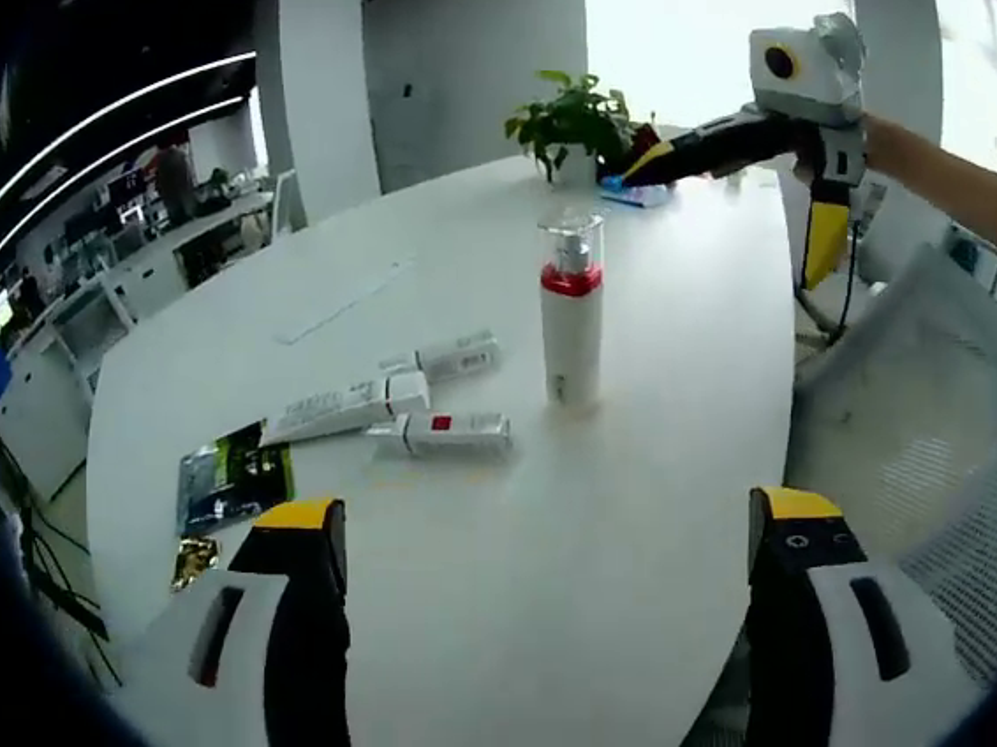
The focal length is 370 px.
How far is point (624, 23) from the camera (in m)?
1.80
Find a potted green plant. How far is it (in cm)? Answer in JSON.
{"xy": [582, 129], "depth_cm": 89.0}
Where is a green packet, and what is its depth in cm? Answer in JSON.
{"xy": [245, 490], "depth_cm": 23.2}
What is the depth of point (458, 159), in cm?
289.1
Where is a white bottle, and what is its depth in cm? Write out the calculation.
Position in the image: (575, 261)
Opposite edges: (543, 310), (601, 310)
Span in the image = 601 − 543 = 58 px
Real span ≈ 4.2 cm
Depth = focal length × real span ÷ span in the image = 370 × 4.2 ÷ 58 = 26.8 cm
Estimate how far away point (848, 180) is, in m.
0.15
